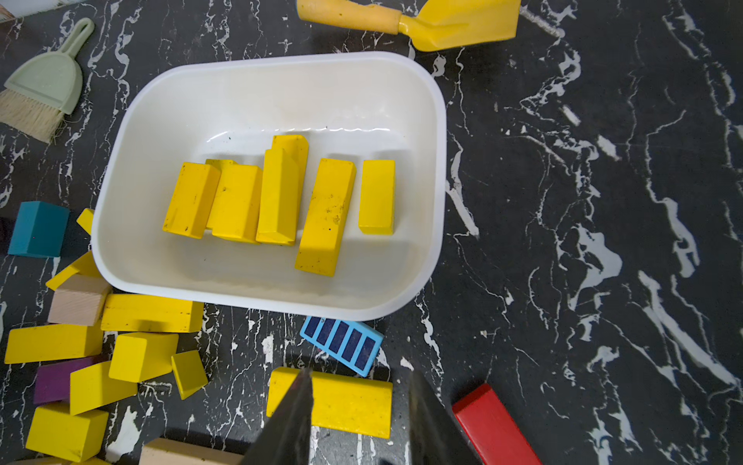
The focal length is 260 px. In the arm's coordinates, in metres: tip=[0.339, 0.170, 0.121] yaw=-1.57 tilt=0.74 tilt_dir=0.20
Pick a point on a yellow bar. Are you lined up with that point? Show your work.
Yellow bar: at (323, 226)
Going straight down, the gripper lands at: (387, 345)
Gap right in the image ≈ -0.047 m
Gap up in the image ≈ 0.083 m
Image right, in the arm's axes = (cos(yaw), sin(yaw)) = (cos(-1.57), sin(-1.57)) = (0.001, -1.000)
Image up, in the arm's axes = (-sin(yaw), cos(yaw)) = (1.000, 0.001)
Move = gap right · image right + gap up · image up = -0.047 · (0.001, -1.000) + 0.083 · (1.000, 0.001) = (0.083, 0.047) m
Target = tip + move = (0.339, 0.170) + (0.083, 0.047) = (0.422, 0.217) m
Distance to move = √(0.083² + 0.047²) = 0.095 m
Lined up (within 0.02 m)? 0.095 ≥ 0.02, so no
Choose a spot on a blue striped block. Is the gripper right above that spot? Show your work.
Blue striped block: at (346, 340)
Going straight down, the gripper lands at: (387, 345)
Gap right in the image ≈ -0.028 m
Gap up in the image ≈ 0.004 m
Image right, in the arm's axes = (cos(yaw), sin(yaw)) = (cos(-1.57), sin(-1.57)) = (0.001, -1.000)
Image up, in the arm's axes = (-sin(yaw), cos(yaw)) = (1.000, 0.001)
Move = gap right · image right + gap up · image up = -0.028 · (0.001, -1.000) + 0.004 · (1.000, 0.001) = (0.004, 0.028) m
Target = tip + move = (0.339, 0.170) + (0.004, 0.028) = (0.343, 0.198) m
Distance to move = √(0.004² + 0.028²) = 0.028 m
Lined up (within 0.02 m)? 0.028 ≥ 0.02, so no
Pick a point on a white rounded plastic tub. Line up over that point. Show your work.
White rounded plastic tub: at (362, 102)
Going straight down, the gripper lands at: (387, 345)
Gap right in the image ≈ -0.013 m
Gap up in the image ≈ 0.174 m
Image right, in the arm's axes = (cos(yaw), sin(yaw)) = (cos(-1.57), sin(-1.57)) = (0.001, -1.000)
Image up, in the arm's axes = (-sin(yaw), cos(yaw)) = (1.000, 0.001)
Move = gap right · image right + gap up · image up = -0.013 · (0.001, -1.000) + 0.174 · (1.000, 0.001) = (0.174, 0.013) m
Target = tip + move = (0.339, 0.170) + (0.174, 0.013) = (0.513, 0.183) m
Distance to move = √(0.174² + 0.013²) = 0.174 m
Lined up before the move (within 0.02 m)? 0.174 ≥ 0.02, so no
